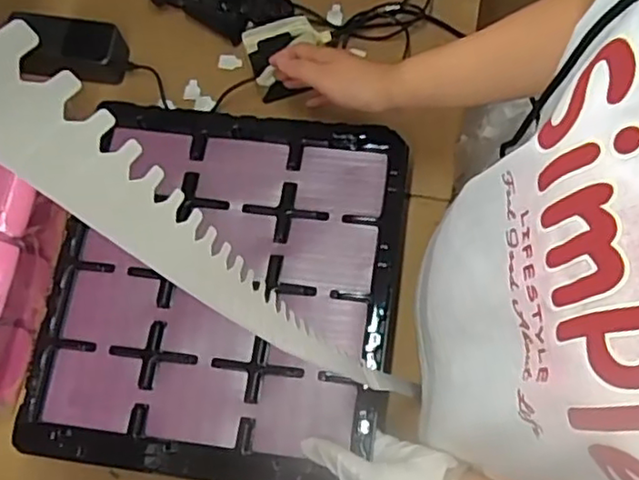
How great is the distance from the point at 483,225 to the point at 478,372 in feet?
0.326

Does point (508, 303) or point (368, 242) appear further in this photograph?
point (368, 242)

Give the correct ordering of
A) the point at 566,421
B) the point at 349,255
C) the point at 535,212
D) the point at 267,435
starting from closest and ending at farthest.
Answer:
the point at 566,421, the point at 535,212, the point at 267,435, the point at 349,255

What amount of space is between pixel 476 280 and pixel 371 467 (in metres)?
0.199

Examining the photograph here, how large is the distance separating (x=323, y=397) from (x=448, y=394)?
0.122m

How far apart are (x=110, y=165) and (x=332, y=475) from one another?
1.384 ft

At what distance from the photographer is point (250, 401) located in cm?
59.0

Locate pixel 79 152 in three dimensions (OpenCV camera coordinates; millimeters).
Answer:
(-70, -25, 192)

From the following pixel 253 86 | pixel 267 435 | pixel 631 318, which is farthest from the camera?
pixel 253 86

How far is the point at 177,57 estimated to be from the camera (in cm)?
79.0

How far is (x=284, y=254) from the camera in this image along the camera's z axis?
25.20 inches

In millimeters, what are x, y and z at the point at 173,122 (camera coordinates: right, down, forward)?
(-156, -124, 699)

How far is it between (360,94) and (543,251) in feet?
1.059

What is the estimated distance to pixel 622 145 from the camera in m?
0.276

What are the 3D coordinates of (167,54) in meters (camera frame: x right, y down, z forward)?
(-0.181, -0.220, 0.788)

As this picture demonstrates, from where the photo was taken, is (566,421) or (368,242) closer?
(566,421)

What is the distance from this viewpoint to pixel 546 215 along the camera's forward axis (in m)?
0.319

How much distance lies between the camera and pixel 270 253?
641 mm

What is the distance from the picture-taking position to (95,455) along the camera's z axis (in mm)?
585

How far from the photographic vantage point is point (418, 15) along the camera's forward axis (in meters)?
0.775

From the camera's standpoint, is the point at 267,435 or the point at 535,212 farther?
the point at 267,435

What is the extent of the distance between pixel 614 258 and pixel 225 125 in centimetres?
49.7

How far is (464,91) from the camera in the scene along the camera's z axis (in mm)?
572
